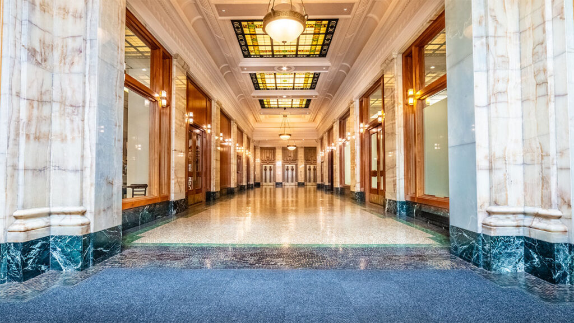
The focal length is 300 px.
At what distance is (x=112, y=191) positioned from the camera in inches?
118

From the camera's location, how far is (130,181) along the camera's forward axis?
239 inches

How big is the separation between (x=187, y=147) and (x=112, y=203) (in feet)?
14.8

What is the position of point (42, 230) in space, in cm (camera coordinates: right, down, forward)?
(-213, 60, 258)

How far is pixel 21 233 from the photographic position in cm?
240

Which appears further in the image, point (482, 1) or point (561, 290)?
point (482, 1)

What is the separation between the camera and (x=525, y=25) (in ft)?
8.73

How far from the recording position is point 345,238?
3807 mm

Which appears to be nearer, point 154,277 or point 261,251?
point 154,277

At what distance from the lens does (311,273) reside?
247cm

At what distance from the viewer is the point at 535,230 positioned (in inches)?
98.3

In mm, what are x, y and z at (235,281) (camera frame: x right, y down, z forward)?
(-397, 928, 2291)

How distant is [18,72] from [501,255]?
4381 millimetres

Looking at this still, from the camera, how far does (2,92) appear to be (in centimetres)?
237

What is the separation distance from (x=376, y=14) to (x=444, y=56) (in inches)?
88.8

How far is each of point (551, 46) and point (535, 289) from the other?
1931 mm

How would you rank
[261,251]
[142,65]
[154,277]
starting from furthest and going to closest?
1. [142,65]
2. [261,251]
3. [154,277]

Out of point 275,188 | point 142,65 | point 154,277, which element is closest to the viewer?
point 154,277

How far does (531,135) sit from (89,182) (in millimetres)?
3962

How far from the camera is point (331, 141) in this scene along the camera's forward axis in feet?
50.5

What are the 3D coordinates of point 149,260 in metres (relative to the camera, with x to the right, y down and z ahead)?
(-1.33, 0.96, 2.87)

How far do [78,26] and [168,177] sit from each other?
3.77m
